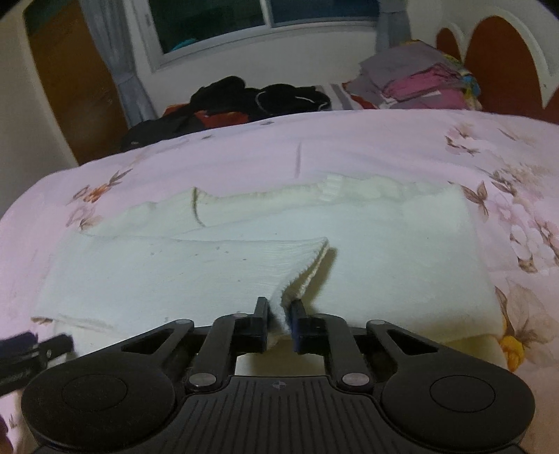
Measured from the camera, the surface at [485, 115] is 13 inches away.
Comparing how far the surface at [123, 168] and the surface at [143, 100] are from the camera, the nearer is the surface at [123, 168].
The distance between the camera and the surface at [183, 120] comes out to 40 inches.
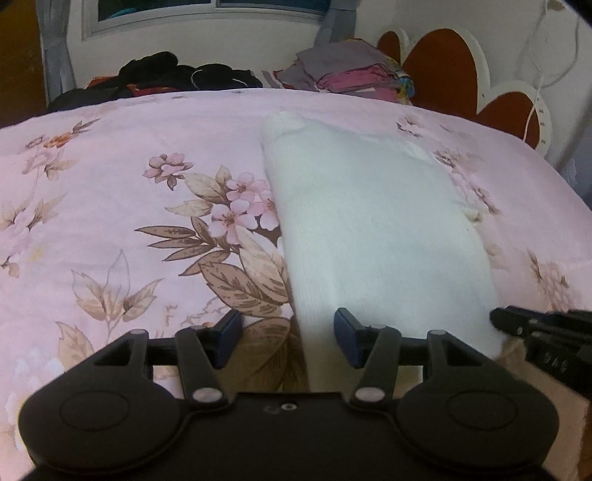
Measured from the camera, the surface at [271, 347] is 6 inches away.
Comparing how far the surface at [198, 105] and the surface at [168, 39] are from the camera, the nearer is the surface at [198, 105].
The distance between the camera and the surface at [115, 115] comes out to 13 inches.
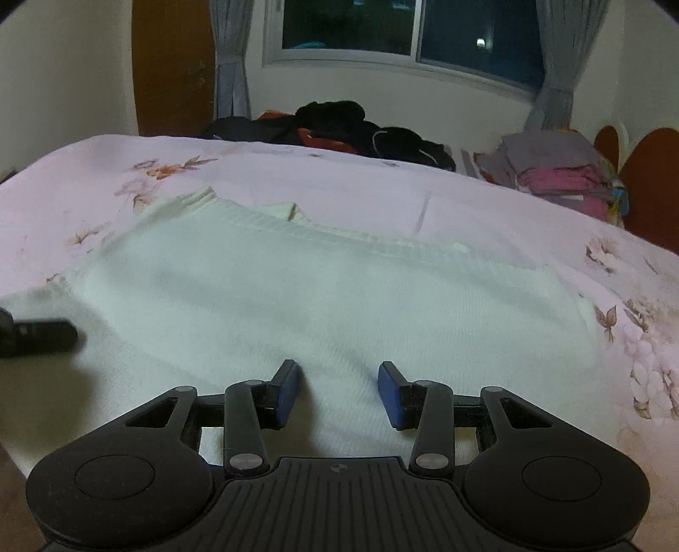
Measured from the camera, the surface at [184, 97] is 66 inches away.
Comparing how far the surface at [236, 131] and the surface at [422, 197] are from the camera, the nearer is the surface at [422, 197].
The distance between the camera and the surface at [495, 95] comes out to 53 inches.
